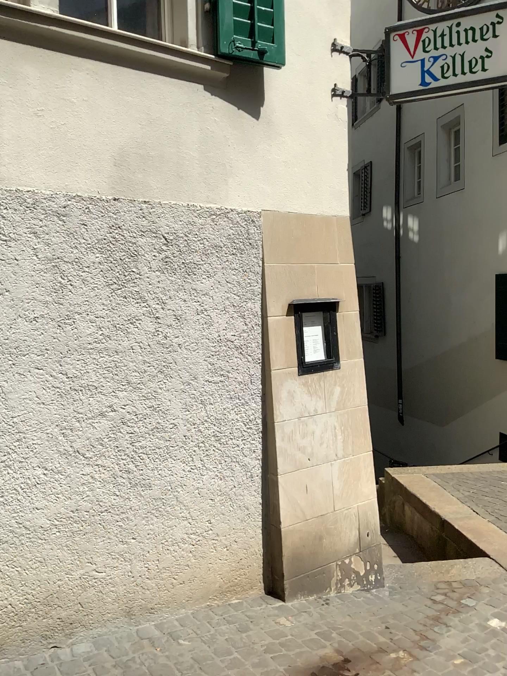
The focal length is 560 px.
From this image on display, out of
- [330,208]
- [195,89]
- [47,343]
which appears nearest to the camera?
[47,343]

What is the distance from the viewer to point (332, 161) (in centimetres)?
345

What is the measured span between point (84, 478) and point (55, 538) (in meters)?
0.29

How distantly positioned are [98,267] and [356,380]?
176 centimetres

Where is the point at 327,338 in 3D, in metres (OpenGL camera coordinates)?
(0.45, -0.01, -3.48)

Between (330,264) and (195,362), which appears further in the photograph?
(330,264)

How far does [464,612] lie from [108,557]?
209 centimetres

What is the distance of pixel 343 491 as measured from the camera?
3.50m

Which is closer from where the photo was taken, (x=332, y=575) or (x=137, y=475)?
(x=137, y=475)

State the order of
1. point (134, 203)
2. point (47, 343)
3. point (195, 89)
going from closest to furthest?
point (47, 343), point (134, 203), point (195, 89)

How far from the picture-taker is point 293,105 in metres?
3.27

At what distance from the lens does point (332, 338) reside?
3496mm

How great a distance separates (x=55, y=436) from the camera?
253 cm

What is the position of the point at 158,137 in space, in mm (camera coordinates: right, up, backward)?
(-469, 970, -2754)

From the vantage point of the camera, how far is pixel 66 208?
8.17 feet

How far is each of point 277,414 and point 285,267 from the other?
850 millimetres

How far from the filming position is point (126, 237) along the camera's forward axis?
268 cm

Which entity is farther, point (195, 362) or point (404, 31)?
point (404, 31)

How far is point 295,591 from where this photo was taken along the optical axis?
3.29 meters

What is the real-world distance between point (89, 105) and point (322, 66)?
5.05 feet

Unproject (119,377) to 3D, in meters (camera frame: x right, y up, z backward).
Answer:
(-0.65, -0.20, -2.70)

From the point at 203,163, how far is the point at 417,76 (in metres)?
1.42

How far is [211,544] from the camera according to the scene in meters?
3.08
